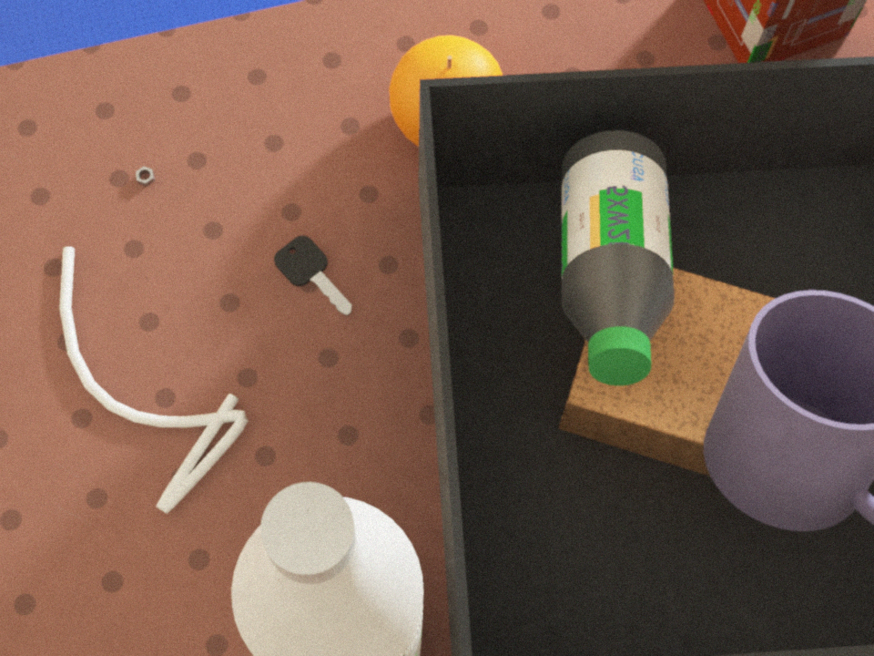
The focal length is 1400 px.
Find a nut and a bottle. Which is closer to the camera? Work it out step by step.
Nut: pixel (141, 173), depth ≈ 82.2 cm
Bottle: pixel (328, 579), depth ≈ 45.9 cm
Comparison: 45.9 < 82.2
Closer: bottle
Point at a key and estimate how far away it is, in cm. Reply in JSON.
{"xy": [309, 270], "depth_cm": 80.1}
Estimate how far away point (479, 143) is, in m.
0.773
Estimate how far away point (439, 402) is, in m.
0.700
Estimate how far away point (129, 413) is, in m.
0.767
